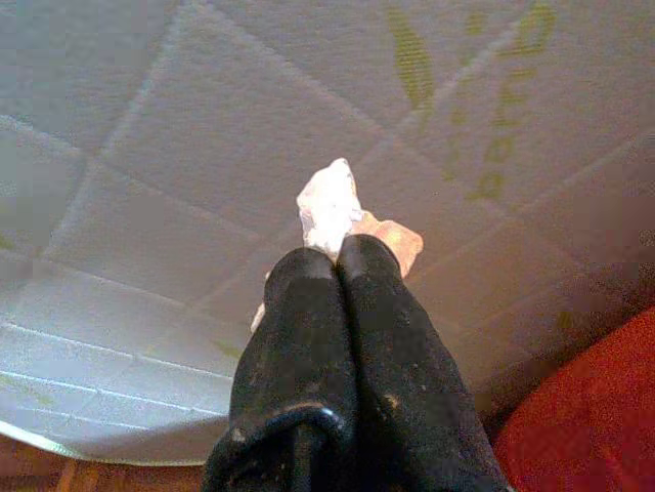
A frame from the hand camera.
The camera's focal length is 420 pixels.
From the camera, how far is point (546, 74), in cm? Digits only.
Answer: 17.7
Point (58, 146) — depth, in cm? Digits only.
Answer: 19.5
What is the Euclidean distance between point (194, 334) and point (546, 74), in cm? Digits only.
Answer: 32.9
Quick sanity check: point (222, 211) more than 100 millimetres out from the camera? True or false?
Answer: True
